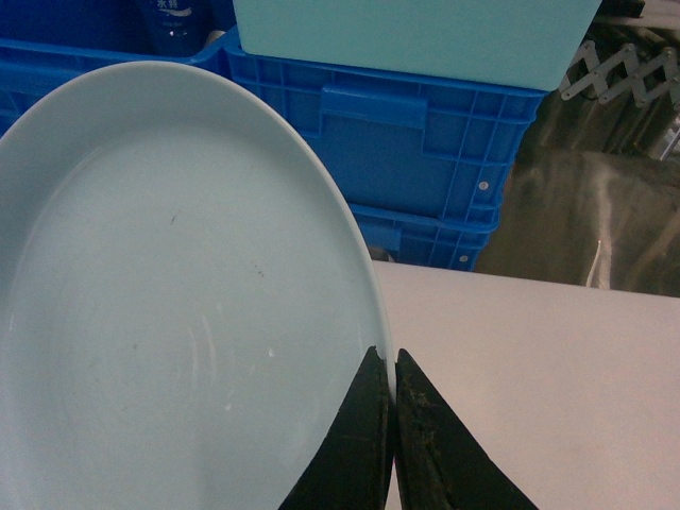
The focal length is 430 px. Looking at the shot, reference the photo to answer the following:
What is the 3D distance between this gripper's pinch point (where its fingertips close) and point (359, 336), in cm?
0.8

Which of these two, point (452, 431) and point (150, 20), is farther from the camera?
point (150, 20)

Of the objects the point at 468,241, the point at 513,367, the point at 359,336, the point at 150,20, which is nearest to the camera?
the point at 359,336

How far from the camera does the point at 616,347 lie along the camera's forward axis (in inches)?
17.27

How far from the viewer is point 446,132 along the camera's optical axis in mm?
422

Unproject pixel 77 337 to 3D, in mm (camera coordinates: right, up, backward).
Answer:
(-91, -24, -145)

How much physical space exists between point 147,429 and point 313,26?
0.356 m

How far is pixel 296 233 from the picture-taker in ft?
0.384

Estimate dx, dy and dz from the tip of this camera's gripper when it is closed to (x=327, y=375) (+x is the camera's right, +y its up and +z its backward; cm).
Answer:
(-1.3, -0.6, -0.9)

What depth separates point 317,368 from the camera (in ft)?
0.369

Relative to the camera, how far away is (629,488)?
33.8cm

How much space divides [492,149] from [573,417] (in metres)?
0.265

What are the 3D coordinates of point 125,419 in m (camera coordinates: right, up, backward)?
(-0.070, -0.049, -0.136)

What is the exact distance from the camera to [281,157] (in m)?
0.116

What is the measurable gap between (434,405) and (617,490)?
1.187 ft

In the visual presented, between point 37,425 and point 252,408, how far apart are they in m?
0.082

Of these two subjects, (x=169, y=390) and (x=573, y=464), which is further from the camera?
(x=573, y=464)

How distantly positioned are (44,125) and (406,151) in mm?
359

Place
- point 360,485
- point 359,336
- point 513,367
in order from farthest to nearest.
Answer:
point 513,367 > point 359,336 > point 360,485

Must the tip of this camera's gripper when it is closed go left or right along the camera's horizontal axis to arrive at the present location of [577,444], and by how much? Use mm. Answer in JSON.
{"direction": "right", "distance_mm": 192}

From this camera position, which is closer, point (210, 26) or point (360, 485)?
point (360, 485)

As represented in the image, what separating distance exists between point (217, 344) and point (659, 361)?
47.3cm

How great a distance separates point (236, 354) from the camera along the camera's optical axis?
4.82 inches

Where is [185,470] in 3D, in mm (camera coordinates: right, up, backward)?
(-47, -60, -125)

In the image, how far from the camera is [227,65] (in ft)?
1.431

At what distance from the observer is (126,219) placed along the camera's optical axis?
0.464 feet

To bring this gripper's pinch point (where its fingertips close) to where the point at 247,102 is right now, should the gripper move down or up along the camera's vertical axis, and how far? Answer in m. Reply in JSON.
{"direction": "up", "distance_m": 0.063}
